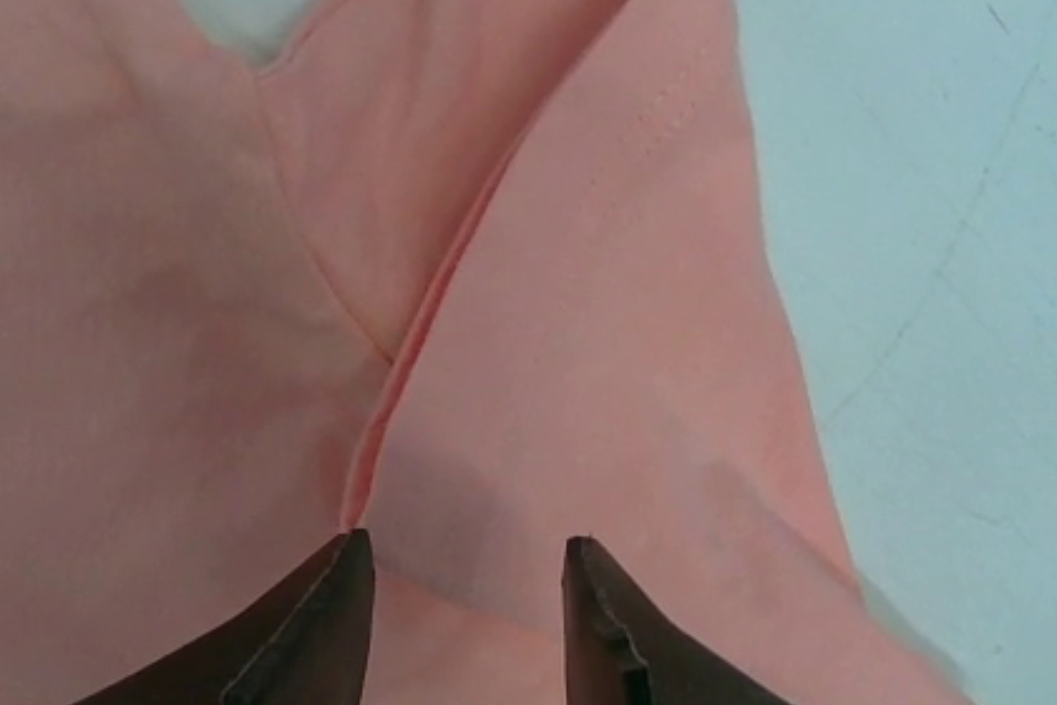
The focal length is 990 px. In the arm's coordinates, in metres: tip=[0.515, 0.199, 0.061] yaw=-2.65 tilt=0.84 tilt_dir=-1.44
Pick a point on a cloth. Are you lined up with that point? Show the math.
Cloth: pixel (94, 308)
Going straight down, the gripper lands at: (399, 515)
Offset right in the image ~ -0.051 m
Offset up in the image ~ 0.038 m
Image right, in the arm's axes = (cos(yaw), sin(yaw)) = (cos(-2.65), sin(-2.65)) = (-0.882, -0.472)
Image up, in the arm's axes = (-sin(yaw), cos(yaw)) = (0.472, -0.882)
Move = offset right * image right + offset up * image up = -0.051 * (-0.882, -0.472) + 0.038 * (0.472, -0.882) = (0.063, -0.009) m
New position = tip + move = (0.515, 0.199) + (0.063, -0.009) = (0.578, 0.190) m
Distance to move = sqrt(0.063**2 + (-0.009)**2) = 0.064 m
Lined up (within 0.02 m)? 0.064 >= 0.02, so no
